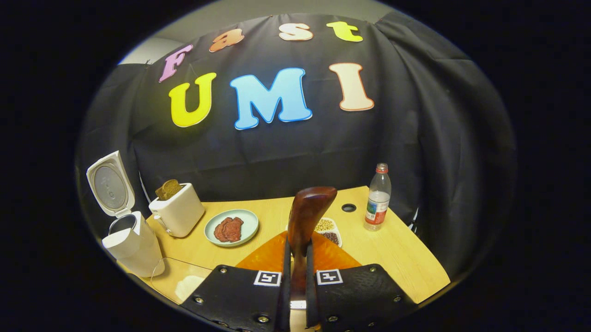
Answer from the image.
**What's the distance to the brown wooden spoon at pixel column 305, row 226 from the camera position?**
97mm

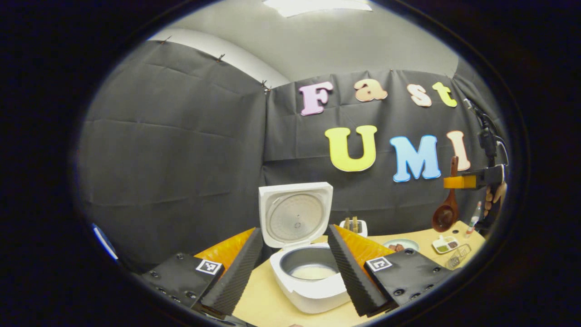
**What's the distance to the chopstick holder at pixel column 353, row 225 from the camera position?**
534mm

